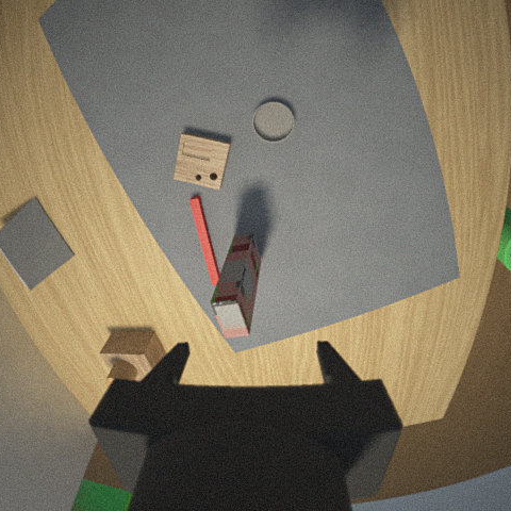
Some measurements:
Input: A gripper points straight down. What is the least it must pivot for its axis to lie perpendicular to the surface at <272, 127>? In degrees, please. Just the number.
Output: 0
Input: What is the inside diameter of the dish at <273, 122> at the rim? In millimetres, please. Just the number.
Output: 49
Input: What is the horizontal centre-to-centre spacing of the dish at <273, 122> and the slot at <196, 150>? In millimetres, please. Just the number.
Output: 104
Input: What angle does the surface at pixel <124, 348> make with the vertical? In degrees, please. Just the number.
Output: 1
